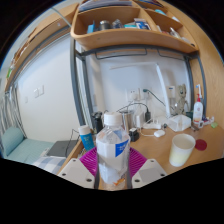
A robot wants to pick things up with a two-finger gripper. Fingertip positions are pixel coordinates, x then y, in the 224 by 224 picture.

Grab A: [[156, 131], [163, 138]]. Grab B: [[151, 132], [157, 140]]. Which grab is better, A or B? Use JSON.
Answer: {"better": "A", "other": "slips"}

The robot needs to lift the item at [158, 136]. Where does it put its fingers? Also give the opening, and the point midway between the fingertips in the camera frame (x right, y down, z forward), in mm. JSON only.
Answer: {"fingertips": [[153, 137], [165, 132]], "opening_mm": 80, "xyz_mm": [237, 117, 379]}

